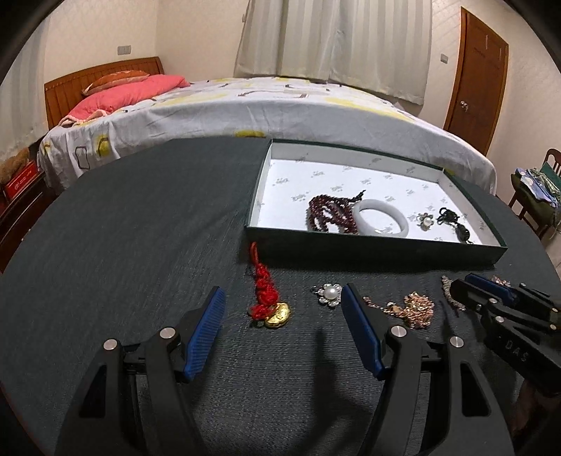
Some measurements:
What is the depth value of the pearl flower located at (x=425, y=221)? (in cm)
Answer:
22.3 cm.
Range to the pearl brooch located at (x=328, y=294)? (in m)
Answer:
0.155 m.
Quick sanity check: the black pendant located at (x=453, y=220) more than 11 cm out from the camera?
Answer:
Yes.
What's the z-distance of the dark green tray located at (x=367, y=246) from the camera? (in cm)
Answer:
16.7 cm.
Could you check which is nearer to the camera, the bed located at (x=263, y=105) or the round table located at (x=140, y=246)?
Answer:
The round table.
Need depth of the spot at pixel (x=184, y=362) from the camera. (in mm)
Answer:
61 mm.
